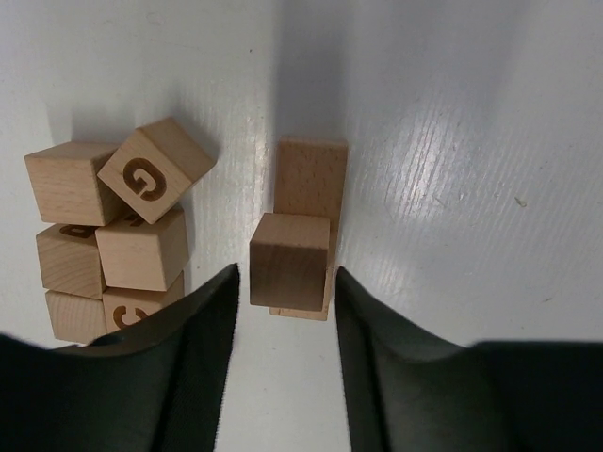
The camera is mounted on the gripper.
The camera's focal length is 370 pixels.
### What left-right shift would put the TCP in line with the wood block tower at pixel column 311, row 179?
right: 1.0 centimetres

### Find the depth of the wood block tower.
~15.7 centimetres

